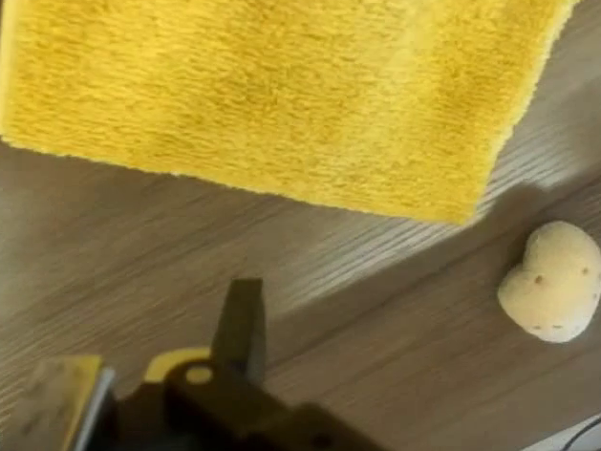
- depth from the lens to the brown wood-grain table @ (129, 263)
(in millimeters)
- roughly 293 millimeters
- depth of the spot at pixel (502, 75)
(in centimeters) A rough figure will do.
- roughly 26 centimeters
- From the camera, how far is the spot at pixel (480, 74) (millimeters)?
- roughly 261 millimeters
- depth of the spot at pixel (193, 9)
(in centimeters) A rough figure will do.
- roughly 24 centimeters
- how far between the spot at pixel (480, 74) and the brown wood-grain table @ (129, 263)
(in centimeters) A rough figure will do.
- roughly 16 centimeters
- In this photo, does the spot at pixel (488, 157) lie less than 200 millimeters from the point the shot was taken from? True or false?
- false
